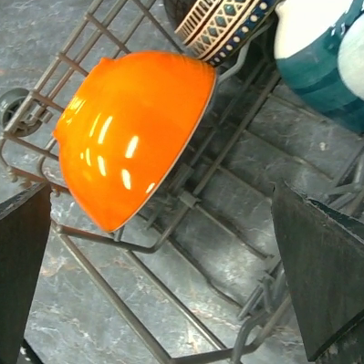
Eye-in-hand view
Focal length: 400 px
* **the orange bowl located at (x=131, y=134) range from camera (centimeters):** 19.0
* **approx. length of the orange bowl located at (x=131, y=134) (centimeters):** 9.7
